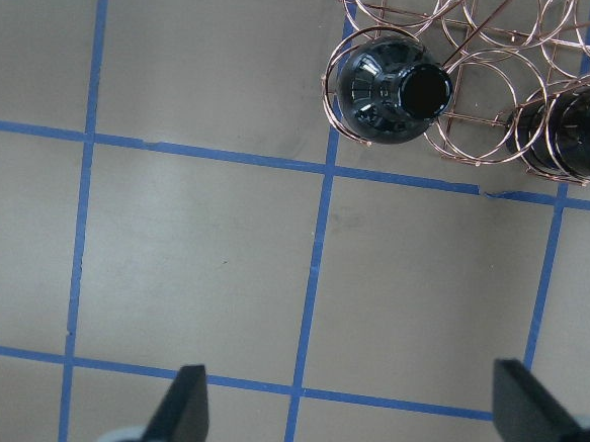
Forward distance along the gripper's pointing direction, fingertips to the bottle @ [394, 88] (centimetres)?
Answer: Still 7.8 centimetres.
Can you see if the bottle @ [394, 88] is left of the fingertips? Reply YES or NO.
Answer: NO
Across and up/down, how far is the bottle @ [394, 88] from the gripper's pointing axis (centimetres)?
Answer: It's 2.8 centimetres to the right and 10.3 centimetres up.
